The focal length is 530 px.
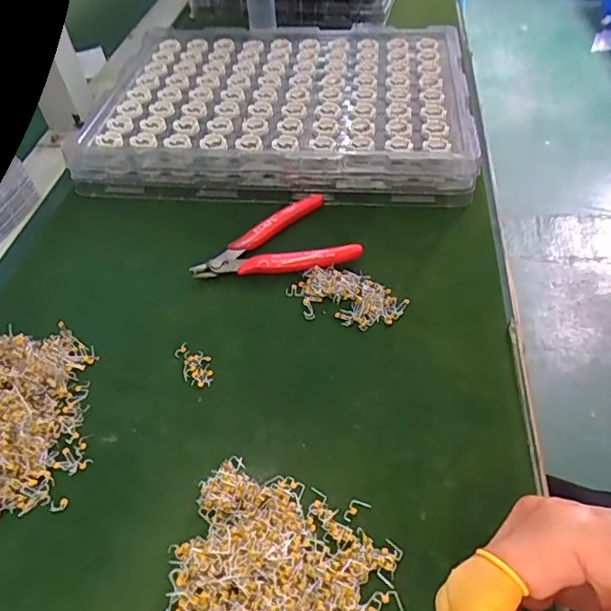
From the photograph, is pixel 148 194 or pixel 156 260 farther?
pixel 148 194

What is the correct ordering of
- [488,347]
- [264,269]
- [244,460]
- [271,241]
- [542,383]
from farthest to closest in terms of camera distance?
[542,383] > [271,241] > [264,269] > [488,347] > [244,460]

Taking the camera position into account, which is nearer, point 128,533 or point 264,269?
point 128,533

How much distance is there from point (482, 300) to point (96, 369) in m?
0.27

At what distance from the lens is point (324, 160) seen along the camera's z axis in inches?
17.13

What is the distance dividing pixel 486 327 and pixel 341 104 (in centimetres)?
25.4

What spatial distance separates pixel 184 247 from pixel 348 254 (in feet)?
0.44

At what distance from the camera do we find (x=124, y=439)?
1.037 feet

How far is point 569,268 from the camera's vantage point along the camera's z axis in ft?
4.49

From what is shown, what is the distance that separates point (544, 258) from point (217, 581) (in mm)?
1346

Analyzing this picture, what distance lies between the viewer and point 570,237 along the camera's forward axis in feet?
4.71

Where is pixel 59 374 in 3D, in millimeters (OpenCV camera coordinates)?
(-157, 44, 339)

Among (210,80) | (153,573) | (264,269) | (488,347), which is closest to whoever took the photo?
(153,573)

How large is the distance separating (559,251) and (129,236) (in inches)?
49.73

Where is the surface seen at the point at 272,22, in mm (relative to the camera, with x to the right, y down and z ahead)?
(-43, -366, 690)

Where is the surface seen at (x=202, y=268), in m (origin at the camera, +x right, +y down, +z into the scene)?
(-0.078, -0.028, 0.403)

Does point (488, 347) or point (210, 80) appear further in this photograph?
point (210, 80)

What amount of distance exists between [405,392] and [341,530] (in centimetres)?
9.4

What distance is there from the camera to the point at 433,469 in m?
0.30

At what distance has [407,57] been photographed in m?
0.55

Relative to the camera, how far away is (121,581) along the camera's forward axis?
0.867 ft

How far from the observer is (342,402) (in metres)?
0.33

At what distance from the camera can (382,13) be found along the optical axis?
70.6 cm
